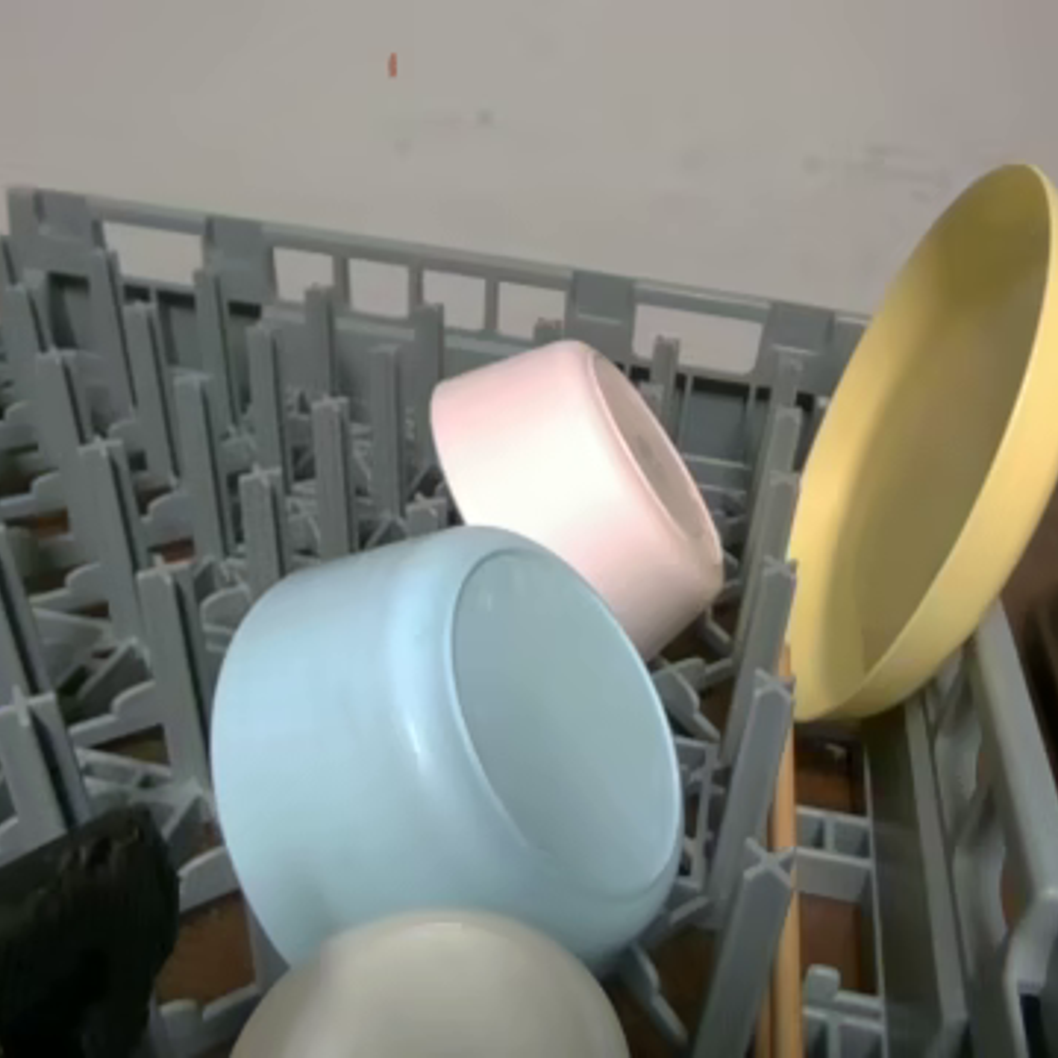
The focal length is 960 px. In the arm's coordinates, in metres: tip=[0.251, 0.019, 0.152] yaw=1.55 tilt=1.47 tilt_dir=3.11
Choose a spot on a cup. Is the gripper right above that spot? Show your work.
Cup: pixel (445, 994)
Spot straight below the gripper: below the image
Offset right in the image ~ -0.017 m
Offset up in the image ~ 0.021 m
Image right, in the arm's axes = (cos(yaw), sin(yaw)) = (cos(1.55), sin(1.55)) = (0.021, 1.000)
Image up, in the arm's axes = (-sin(yaw), cos(yaw)) = (-1.000, 0.021)
Move = offset right * image right + offset up * image up = -0.017 * (0.021, 1.000) + 0.021 * (-1.000, 0.021) = (-0.021, -0.017) m
Target = tip + move = (0.251, 0.019) + (-0.021, -0.017) = (0.230, 0.002) m
Length of the move = sqrt((-0.021)**2 + (-0.017)**2) = 0.027 m
Lined up (within 0.02 m)? 0.027 >= 0.02, so no
